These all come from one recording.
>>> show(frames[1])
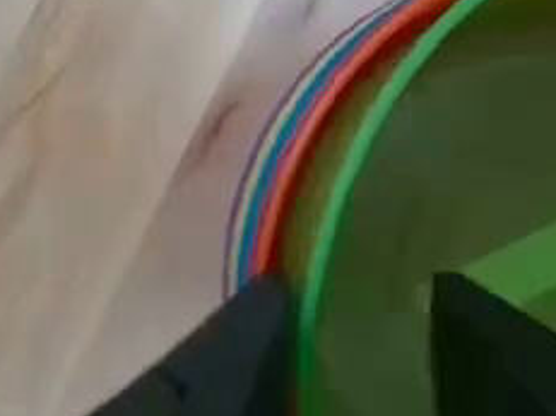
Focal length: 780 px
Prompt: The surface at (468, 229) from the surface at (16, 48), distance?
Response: 10.5 cm

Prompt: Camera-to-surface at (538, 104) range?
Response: 14.4 cm

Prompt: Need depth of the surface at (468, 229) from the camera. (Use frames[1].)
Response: 14.8 cm

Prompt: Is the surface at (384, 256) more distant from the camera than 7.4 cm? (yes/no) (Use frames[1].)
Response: yes

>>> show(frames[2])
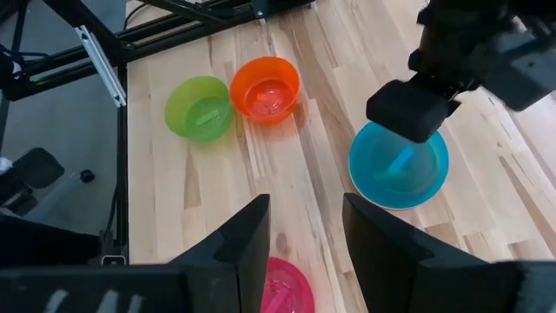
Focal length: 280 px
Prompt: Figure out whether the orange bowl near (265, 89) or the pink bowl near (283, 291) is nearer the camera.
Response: the pink bowl

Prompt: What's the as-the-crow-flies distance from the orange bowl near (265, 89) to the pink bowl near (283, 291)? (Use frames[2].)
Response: 33.2 cm

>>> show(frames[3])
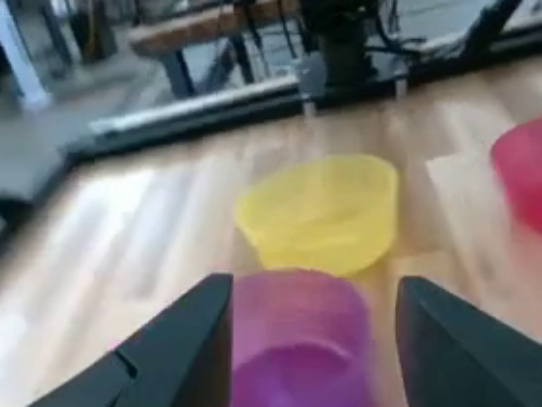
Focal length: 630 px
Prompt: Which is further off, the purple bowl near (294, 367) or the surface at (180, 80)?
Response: the surface at (180, 80)

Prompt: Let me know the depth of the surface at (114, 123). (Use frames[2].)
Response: 168.4 cm

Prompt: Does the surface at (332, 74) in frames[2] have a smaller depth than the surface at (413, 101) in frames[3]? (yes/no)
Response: yes

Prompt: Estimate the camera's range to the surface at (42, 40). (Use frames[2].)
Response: 206.0 cm

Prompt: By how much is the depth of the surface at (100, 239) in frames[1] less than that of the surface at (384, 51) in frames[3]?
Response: 55.7 cm

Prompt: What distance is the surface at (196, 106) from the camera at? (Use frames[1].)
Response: 18.1 cm

